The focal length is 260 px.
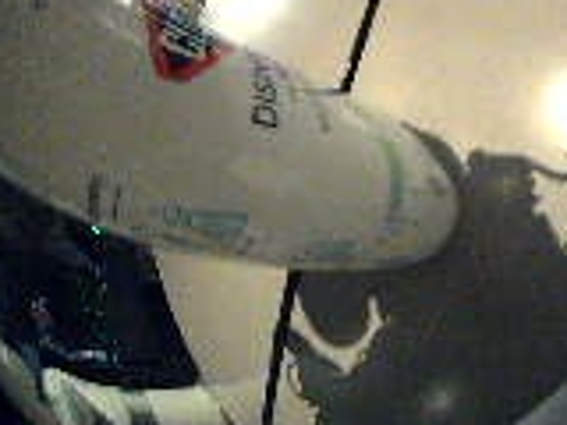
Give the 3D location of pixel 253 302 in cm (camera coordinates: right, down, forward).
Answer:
(-2.7, 7.3, 23.2)

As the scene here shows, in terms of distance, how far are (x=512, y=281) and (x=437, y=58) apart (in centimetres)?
11.5

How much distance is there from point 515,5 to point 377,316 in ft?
0.584

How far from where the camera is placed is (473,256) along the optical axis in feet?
0.320

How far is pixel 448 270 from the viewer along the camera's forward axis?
0.351ft

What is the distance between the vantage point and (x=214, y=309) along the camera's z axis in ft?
0.983

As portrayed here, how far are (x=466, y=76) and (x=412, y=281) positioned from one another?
0.104 metres

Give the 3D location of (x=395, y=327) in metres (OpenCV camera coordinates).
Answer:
(0.049, 0.061, 0.130)

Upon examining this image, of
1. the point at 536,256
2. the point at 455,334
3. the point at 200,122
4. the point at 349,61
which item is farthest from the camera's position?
the point at 349,61

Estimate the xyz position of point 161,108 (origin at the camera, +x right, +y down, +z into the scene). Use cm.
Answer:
(-2.2, -1.6, 4.5)

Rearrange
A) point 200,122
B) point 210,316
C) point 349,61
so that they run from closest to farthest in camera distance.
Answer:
point 200,122
point 349,61
point 210,316

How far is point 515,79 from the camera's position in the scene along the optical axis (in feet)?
0.244

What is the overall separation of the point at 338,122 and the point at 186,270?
0.363 m

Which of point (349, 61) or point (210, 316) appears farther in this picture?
point (210, 316)

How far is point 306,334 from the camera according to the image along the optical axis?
0.605ft

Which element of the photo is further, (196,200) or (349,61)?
(349,61)

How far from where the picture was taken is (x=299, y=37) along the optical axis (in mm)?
215

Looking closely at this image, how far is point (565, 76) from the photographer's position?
56 mm

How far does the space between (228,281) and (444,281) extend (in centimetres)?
20.4

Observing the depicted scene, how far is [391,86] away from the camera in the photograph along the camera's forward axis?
131mm

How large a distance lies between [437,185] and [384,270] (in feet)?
0.200

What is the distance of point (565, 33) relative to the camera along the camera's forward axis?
0.165 ft

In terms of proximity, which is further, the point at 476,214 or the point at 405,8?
the point at 405,8
